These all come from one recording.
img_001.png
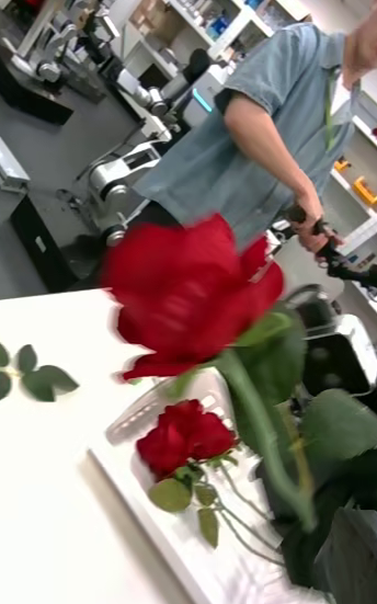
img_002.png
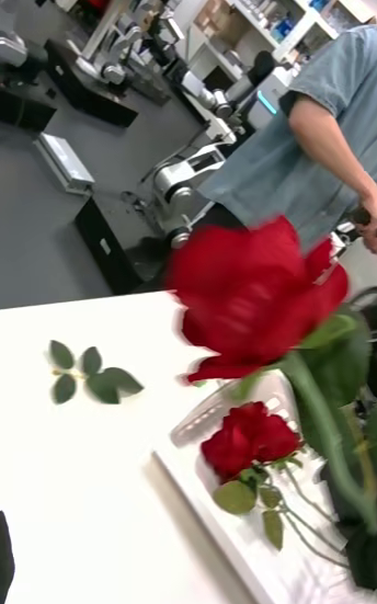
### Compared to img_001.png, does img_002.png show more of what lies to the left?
Yes.

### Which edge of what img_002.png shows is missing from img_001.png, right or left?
Left.

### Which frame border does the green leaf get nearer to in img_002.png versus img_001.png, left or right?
Right.

